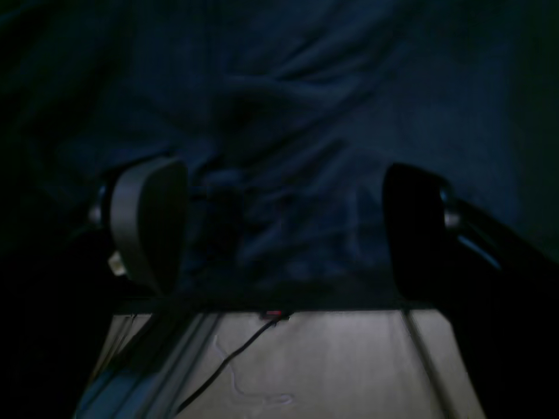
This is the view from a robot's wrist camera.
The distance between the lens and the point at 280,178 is 20 centimeters.
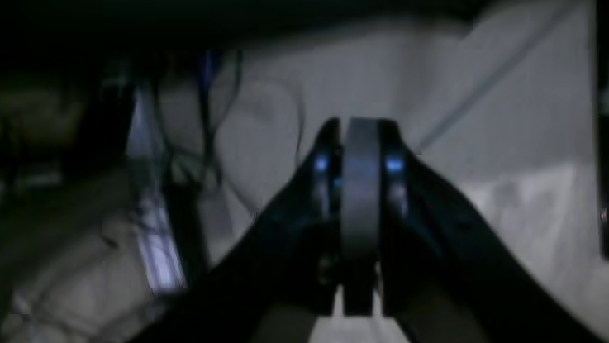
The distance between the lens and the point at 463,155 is 93 centimeters.
